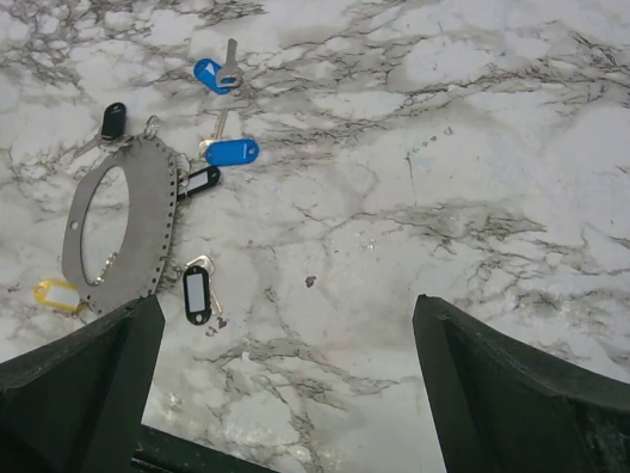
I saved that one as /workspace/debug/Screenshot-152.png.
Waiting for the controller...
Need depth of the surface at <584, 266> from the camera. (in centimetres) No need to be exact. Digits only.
31
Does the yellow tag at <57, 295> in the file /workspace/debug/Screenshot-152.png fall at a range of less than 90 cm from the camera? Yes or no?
Yes.
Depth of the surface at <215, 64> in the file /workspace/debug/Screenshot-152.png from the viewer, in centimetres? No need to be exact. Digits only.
43
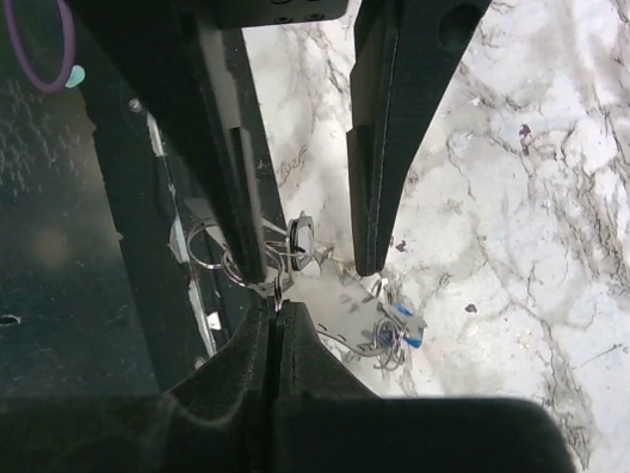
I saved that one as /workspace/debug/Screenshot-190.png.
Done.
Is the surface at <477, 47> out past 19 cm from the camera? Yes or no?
Yes.
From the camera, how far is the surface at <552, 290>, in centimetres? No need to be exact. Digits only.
39
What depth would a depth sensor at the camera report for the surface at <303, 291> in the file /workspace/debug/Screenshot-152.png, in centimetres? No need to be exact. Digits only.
36
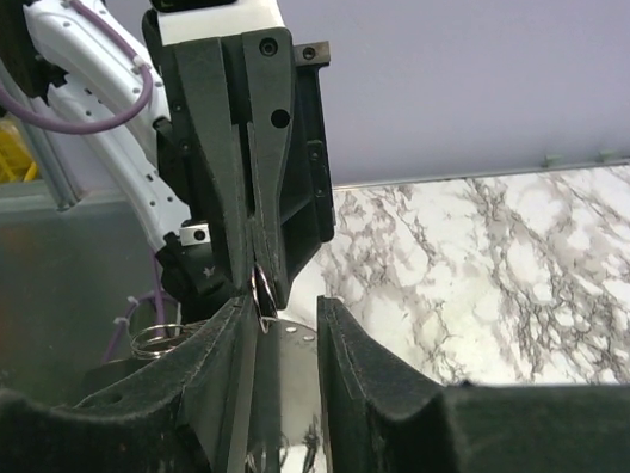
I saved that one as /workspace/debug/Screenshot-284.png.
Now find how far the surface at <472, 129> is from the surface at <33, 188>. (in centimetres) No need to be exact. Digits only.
76
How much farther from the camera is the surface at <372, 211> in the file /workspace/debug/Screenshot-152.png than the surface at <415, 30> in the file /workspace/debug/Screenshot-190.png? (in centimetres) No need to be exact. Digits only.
27
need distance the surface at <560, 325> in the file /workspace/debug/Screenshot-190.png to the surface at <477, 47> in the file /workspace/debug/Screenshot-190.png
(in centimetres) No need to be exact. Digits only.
24
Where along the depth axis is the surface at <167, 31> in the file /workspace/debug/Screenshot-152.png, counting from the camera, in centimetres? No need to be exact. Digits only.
46
